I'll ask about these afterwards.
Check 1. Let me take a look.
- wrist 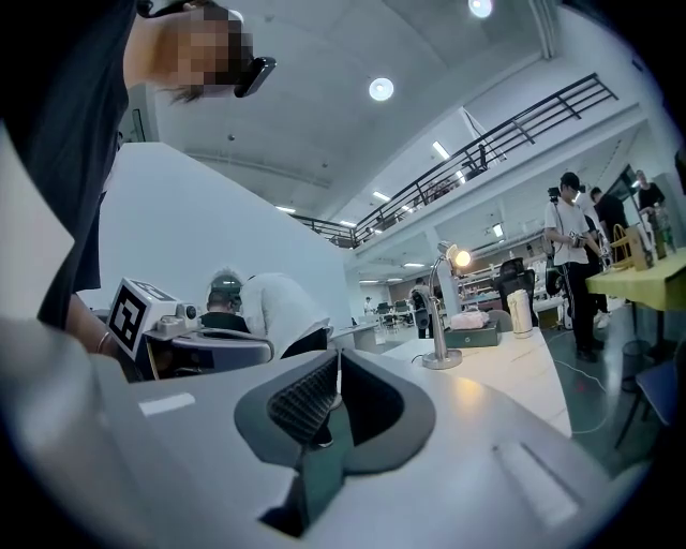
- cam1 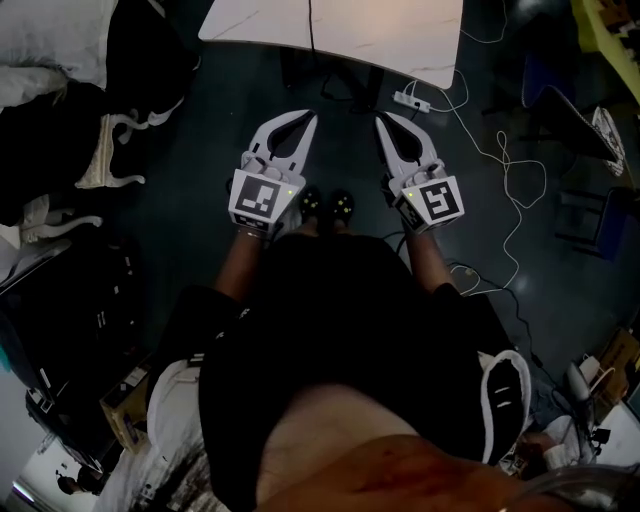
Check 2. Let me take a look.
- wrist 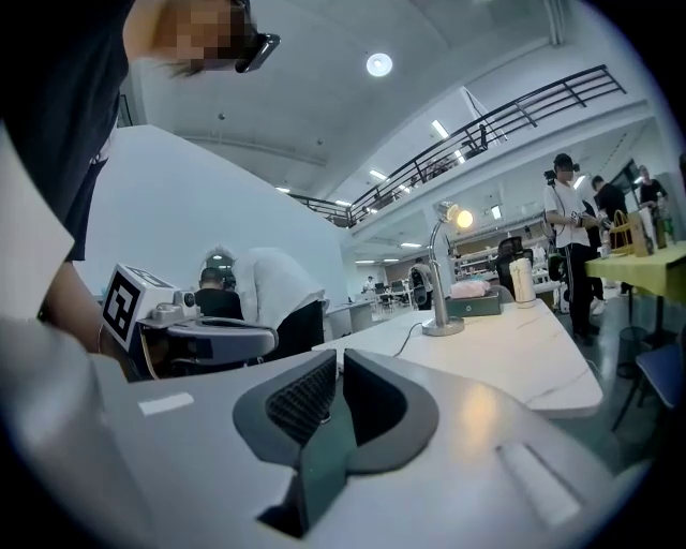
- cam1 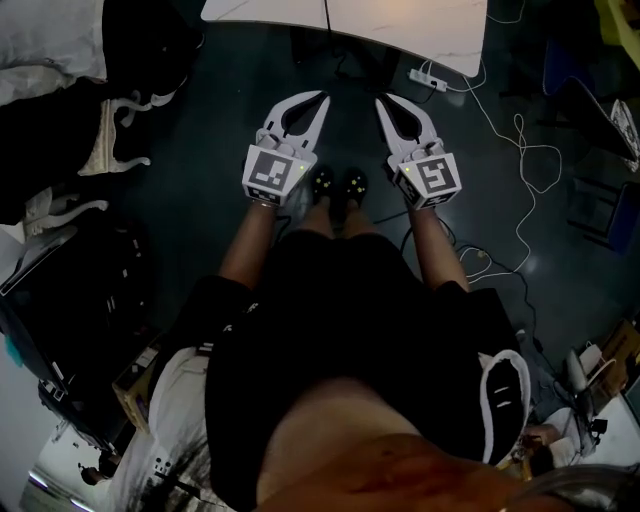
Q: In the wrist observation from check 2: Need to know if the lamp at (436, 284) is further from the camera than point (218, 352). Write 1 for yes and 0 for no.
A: 1
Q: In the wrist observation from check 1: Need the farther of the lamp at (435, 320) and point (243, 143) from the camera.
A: Point (243, 143)
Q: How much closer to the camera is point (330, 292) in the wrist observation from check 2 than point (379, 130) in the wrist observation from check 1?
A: 1.39 m
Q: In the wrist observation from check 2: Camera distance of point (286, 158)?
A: About 5.14 m
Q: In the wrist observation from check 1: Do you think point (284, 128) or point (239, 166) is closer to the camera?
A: Point (284, 128)
